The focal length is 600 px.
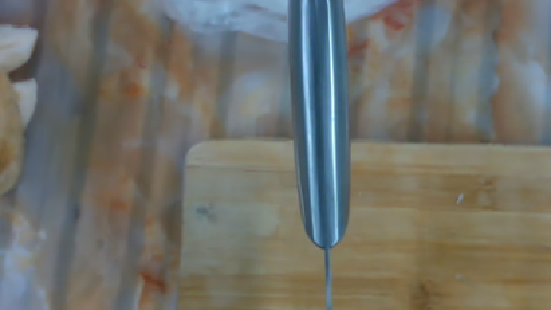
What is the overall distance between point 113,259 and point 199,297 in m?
0.062

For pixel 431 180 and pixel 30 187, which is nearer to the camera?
pixel 431 180

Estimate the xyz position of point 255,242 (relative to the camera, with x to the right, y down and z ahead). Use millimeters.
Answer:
(-11, 49, 345)

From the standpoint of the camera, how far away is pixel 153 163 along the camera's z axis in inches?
14.81

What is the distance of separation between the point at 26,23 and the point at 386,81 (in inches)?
8.94

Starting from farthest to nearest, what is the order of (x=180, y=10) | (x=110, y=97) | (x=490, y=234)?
(x=110, y=97), (x=180, y=10), (x=490, y=234)

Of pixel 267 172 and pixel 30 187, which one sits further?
pixel 30 187

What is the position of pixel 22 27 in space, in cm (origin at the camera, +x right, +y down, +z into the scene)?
(-15.6, -7.9, 39.7)

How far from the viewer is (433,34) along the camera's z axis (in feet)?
1.202

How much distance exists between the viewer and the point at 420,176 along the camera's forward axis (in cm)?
33.9

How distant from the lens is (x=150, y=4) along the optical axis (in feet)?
1.280

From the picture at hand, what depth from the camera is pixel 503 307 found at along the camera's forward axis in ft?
1.061

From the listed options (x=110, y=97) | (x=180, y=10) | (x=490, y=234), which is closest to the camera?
(x=490, y=234)

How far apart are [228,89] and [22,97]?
119 mm

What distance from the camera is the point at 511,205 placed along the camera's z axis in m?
0.330

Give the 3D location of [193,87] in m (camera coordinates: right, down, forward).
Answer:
(-0.050, -0.041, 0.379)

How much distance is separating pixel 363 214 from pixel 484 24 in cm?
13.9

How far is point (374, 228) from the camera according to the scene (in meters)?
0.338

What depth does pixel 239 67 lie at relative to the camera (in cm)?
37.8

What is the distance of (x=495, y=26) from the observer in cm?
36.2

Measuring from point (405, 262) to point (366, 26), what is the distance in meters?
0.146

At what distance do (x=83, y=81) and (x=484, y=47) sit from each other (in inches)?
9.71

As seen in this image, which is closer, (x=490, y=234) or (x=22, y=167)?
(x=490, y=234)
